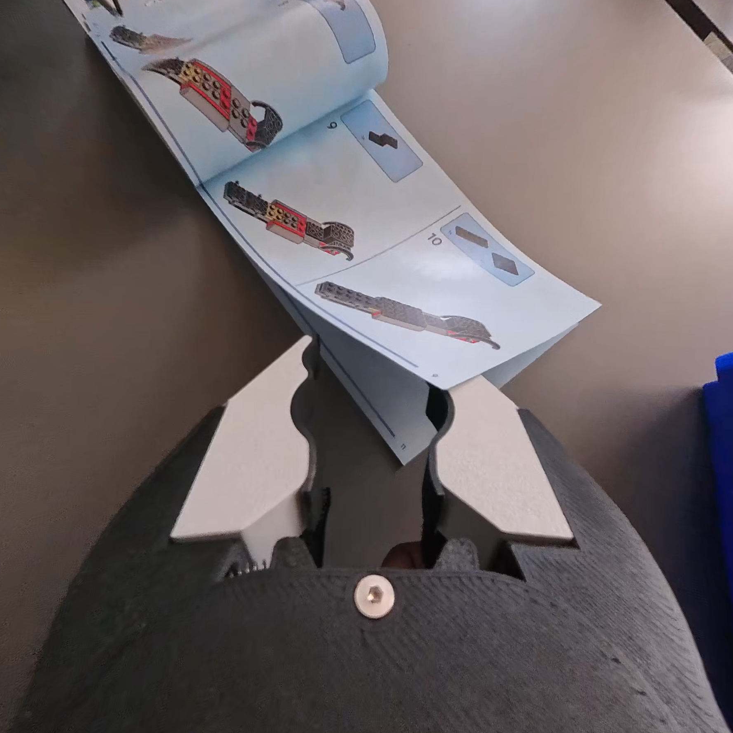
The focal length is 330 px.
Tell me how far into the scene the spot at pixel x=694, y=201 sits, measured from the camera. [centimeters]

20.1 centimeters

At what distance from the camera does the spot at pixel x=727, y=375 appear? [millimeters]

148 millimeters

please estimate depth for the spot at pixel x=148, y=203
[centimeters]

19.3 centimeters

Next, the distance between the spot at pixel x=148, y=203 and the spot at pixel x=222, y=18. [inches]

5.3 inches

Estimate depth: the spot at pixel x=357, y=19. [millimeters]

174 millimeters

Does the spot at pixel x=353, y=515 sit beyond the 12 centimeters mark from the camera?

yes

